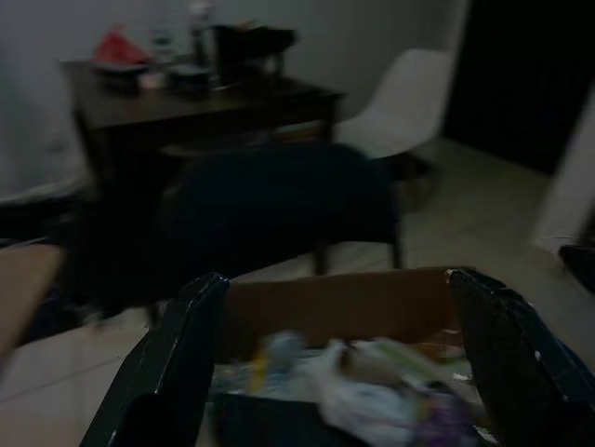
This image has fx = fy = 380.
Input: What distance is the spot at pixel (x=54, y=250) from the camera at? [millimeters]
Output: 408 mm
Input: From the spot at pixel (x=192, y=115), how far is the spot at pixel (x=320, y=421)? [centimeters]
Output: 72.1 cm
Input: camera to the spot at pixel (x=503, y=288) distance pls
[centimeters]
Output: 9.3 cm
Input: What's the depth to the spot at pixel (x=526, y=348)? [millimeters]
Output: 76 mm
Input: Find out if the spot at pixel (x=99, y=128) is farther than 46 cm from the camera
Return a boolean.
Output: True
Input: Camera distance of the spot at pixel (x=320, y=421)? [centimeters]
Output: 50.8 cm
